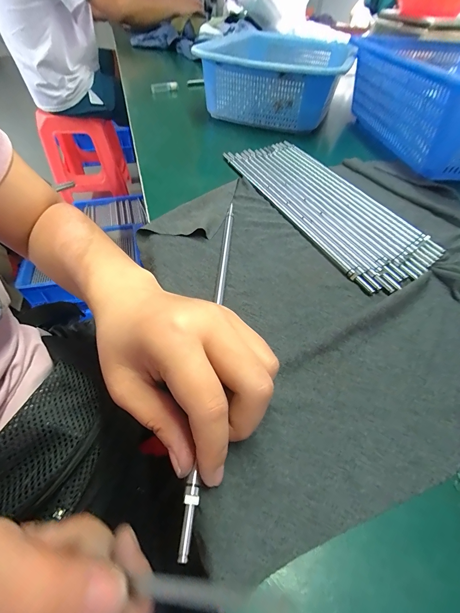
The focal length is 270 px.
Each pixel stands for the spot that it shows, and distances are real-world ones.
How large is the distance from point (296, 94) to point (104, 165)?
1198mm

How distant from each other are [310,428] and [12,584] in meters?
0.14

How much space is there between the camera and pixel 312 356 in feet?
0.60

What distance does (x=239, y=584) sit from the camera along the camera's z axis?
0.376ft

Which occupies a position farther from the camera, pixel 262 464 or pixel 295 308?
pixel 295 308

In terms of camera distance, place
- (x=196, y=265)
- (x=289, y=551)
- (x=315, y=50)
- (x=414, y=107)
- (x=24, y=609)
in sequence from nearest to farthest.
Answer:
(x=24, y=609) → (x=289, y=551) → (x=196, y=265) → (x=414, y=107) → (x=315, y=50)

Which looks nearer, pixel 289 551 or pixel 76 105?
pixel 289 551

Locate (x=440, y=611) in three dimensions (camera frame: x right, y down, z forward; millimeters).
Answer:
(86, 124, 112)

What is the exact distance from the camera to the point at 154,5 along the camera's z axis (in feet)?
2.85

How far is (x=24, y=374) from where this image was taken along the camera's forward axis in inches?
10.24

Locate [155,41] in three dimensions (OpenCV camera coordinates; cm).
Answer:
(-21.2, -75.0, 77.6)

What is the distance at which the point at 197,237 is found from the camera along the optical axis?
0.26 m

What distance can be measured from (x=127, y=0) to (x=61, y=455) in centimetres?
125.6

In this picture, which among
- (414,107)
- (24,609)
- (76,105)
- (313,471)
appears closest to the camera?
(24,609)

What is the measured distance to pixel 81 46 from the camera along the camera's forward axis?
95.8 cm

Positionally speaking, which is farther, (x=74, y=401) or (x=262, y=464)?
(x=74, y=401)

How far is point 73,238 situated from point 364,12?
134.4 cm

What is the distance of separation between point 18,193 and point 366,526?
13.14 inches

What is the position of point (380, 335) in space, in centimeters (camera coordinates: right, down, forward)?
(10.9, 2.1, 19.9)

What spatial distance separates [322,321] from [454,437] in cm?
10.0

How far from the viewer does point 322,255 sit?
0.846 ft

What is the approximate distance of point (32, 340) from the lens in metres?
0.28

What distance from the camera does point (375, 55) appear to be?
40.3 cm
